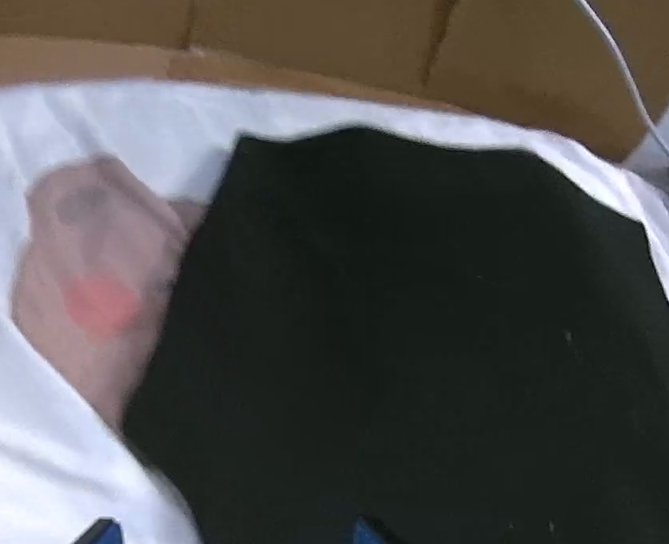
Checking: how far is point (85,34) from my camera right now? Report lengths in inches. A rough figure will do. 19 inches
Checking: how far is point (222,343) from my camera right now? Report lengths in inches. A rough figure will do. 11 inches
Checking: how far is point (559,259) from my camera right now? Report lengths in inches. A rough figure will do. 14 inches
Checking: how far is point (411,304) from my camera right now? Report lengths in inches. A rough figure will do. 12 inches
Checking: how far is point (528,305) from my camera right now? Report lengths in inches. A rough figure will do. 13 inches
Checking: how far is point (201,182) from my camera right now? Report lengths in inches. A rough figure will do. 14 inches
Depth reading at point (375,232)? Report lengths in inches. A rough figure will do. 13 inches
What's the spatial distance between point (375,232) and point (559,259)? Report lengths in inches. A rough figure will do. 5 inches
